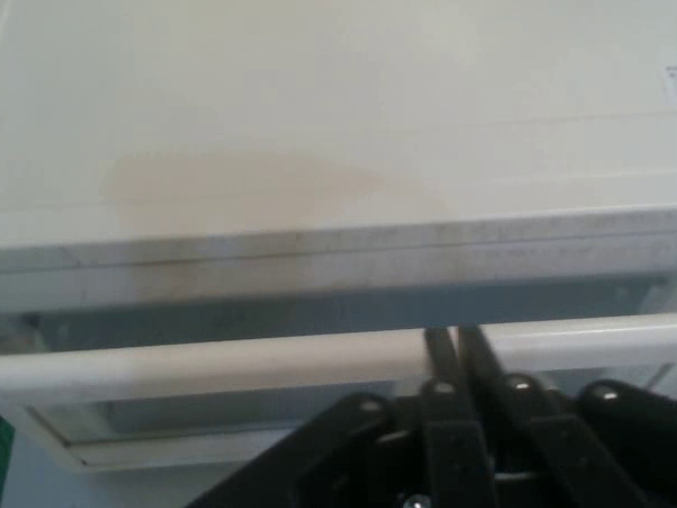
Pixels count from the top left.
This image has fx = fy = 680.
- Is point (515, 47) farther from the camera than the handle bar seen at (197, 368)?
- Yes
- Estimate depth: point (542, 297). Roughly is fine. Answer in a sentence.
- That's 14 inches.
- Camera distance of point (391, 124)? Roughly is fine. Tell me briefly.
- Roughly 13 inches.
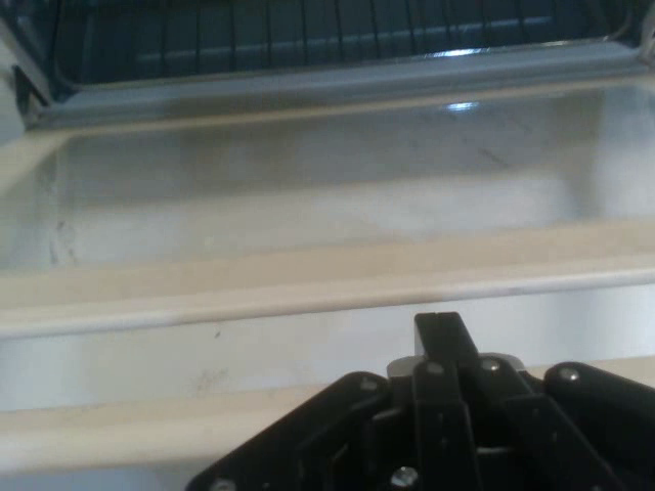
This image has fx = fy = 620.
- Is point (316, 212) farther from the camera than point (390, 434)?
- Yes
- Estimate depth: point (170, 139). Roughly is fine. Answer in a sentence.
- That's 17 inches.
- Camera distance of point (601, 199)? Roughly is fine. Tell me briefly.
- Roughly 15 inches.
